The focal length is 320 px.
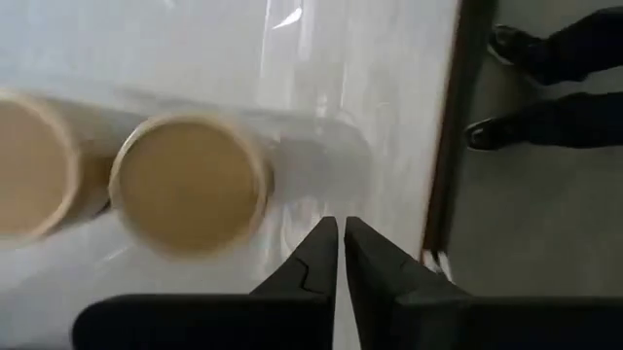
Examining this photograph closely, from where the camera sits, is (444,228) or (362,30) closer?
(362,30)

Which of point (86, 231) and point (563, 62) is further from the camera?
point (563, 62)

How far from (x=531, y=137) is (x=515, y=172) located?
229 millimetres

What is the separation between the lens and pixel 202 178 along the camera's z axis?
12.8cm

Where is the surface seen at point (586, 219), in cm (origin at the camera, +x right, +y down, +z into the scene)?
(100.7, 15.3, 115.0)

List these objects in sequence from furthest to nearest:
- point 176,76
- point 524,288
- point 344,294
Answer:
point 524,288, point 344,294, point 176,76

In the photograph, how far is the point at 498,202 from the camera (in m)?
1.111

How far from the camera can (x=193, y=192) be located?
12.8cm

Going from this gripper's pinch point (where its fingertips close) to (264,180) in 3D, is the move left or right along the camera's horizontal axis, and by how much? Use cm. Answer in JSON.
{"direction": "left", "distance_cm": 3.0}

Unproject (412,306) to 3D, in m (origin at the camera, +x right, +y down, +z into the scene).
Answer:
(0.017, 0.022, 0.052)

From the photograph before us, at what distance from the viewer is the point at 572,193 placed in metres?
1.131

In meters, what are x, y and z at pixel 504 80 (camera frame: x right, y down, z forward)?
(0.620, -0.317, 1.013)

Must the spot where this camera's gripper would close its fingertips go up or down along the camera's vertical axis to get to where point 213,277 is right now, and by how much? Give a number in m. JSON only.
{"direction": "down", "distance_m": 0.061}

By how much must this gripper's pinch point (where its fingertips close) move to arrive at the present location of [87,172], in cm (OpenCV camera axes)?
(-10.1, -2.1, 1.5)

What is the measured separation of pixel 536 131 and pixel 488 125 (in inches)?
6.21

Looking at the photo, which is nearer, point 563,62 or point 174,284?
point 174,284

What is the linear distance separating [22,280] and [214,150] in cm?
23.7

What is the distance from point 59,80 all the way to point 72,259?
0.136 metres

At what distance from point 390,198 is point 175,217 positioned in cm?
17.4

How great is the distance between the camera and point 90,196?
12.9cm

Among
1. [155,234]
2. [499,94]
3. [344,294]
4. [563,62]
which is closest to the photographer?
[155,234]

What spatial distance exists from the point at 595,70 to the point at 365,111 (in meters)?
0.905

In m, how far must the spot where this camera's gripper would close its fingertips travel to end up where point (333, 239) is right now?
0.023

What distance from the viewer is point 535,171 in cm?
110.7

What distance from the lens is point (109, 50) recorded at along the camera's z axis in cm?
22.7

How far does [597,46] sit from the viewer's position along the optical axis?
0.744 meters

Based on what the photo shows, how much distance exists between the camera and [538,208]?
3.697 ft
